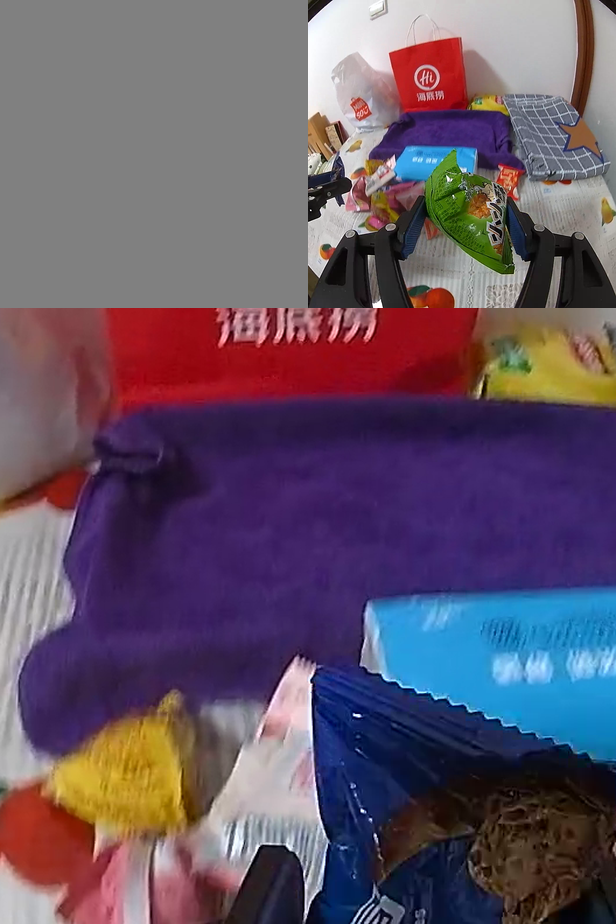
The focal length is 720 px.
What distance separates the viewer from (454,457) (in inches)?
17.58

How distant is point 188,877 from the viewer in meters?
0.201

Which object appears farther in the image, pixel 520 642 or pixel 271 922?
pixel 520 642

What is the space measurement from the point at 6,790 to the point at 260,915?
0.225m

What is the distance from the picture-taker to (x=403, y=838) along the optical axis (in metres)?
0.102

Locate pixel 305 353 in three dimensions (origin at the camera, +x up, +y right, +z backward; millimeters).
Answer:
(162, -6, -423)

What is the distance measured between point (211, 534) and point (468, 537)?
5.58 inches

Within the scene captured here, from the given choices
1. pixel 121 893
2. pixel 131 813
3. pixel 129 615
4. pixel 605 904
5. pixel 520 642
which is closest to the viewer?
pixel 605 904

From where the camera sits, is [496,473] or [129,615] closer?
[129,615]

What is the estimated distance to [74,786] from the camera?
0.249 metres

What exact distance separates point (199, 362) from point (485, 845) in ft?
1.265

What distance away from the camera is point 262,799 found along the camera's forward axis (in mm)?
216

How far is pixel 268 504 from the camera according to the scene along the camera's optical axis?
0.411 m

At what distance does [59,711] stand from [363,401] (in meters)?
0.269

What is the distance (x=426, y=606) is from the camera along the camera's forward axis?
0.267 metres

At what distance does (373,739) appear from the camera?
0.106m

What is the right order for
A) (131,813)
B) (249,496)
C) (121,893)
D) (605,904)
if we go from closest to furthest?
(605,904) < (121,893) < (131,813) < (249,496)

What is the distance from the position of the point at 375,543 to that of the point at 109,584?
14.4cm

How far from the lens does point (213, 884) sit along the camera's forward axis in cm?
20.1

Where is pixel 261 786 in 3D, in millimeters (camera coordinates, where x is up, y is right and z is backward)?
(-53, -15, -220)

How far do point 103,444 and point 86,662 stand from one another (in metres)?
0.176

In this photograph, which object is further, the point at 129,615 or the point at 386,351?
the point at 386,351

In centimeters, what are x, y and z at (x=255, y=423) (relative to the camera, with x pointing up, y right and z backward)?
(12.0, -3.5, -43.8)
